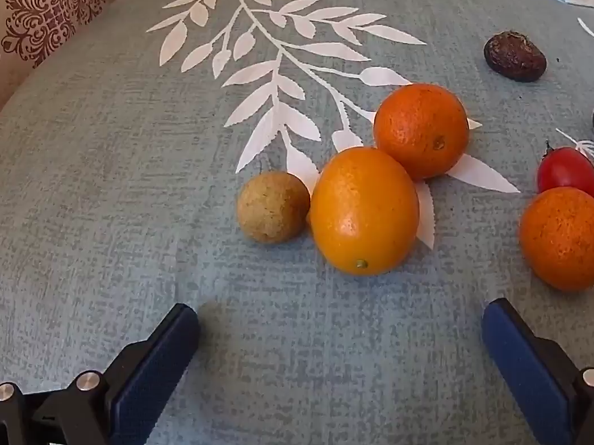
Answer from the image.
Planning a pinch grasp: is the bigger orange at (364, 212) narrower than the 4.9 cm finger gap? yes
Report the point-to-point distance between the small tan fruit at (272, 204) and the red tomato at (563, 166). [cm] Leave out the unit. 11.4
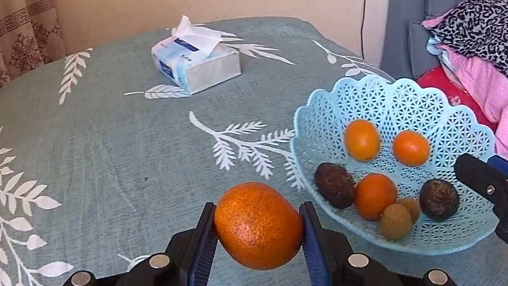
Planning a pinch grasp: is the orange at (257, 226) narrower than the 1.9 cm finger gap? no
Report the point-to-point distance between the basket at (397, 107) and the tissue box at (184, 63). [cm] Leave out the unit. 27.4
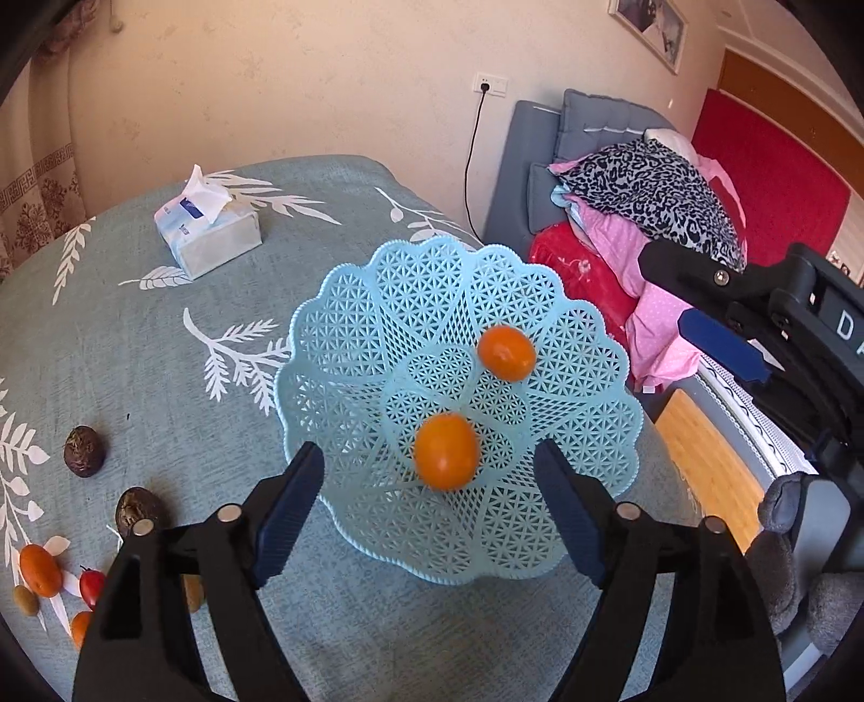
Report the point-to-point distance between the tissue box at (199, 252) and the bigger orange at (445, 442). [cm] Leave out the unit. 28.0
